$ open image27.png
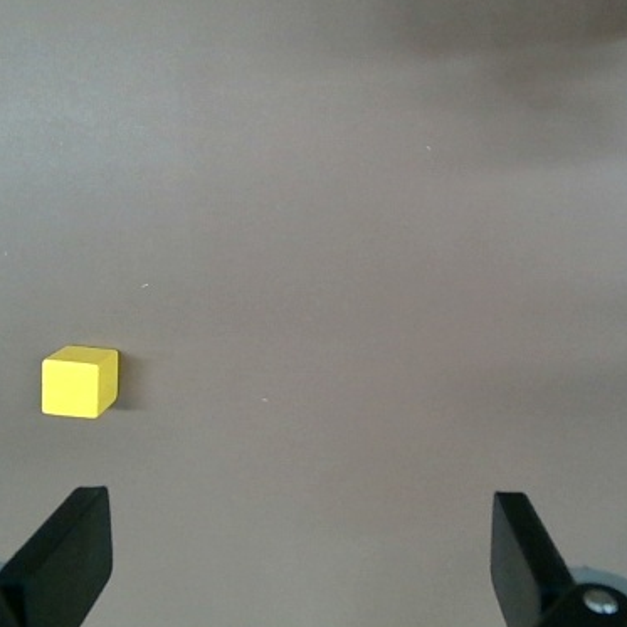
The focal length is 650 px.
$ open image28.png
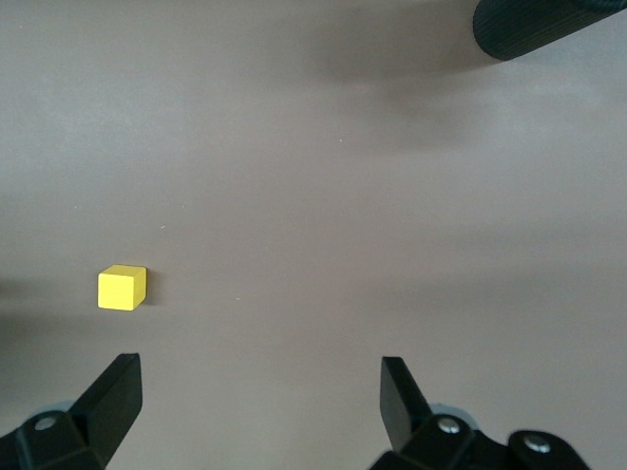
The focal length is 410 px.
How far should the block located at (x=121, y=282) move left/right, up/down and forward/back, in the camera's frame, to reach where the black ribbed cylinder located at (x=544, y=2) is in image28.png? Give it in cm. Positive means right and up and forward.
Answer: [47.2, 29.4, -16.2]
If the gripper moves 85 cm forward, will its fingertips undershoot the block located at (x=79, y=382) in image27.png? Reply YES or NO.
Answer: NO
